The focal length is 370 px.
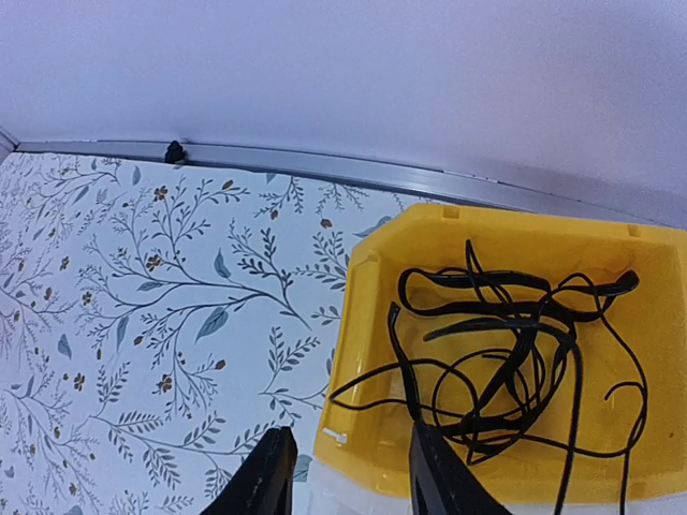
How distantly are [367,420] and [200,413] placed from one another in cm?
12.4

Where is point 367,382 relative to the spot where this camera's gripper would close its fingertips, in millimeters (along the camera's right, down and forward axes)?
(10, 9, 77)

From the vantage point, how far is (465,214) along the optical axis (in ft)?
0.500

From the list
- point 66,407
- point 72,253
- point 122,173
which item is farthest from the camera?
point 122,173

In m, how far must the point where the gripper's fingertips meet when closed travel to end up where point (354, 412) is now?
0.070

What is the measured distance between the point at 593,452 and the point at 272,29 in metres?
0.321

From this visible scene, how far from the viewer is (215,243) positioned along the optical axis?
0.278 meters

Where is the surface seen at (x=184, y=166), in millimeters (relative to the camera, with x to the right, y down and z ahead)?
(-158, -87, 329)

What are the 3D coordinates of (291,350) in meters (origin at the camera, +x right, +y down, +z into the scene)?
(-0.034, 0.061, 0.228)

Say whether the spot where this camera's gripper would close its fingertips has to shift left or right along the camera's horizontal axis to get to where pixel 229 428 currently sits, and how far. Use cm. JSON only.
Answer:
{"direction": "left", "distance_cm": 7.7}

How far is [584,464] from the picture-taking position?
0.501ft

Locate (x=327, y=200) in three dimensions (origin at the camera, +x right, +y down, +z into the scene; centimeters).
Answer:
(-1.3, -4.1, 27.0)

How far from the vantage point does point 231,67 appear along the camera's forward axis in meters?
0.243

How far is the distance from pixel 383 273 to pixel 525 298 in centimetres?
7.8

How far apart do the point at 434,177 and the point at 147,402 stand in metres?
0.281

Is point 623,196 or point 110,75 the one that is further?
point 110,75

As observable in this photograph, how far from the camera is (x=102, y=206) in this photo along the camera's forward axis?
34.0 cm

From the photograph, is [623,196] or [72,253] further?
[72,253]

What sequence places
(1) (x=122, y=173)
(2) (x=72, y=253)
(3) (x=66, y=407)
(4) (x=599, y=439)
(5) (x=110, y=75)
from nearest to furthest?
1. (4) (x=599, y=439)
2. (3) (x=66, y=407)
3. (5) (x=110, y=75)
4. (2) (x=72, y=253)
5. (1) (x=122, y=173)

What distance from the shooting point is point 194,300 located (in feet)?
0.854

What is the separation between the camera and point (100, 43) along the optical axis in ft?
0.798

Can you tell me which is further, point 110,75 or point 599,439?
point 110,75

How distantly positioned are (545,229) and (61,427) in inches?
15.59

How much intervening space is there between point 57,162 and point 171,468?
479 millimetres

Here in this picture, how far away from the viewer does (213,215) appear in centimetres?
29.1

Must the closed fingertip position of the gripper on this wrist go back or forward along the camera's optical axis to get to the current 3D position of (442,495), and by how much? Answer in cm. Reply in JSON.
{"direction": "back", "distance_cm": 3.0}

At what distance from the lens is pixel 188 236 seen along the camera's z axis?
288mm
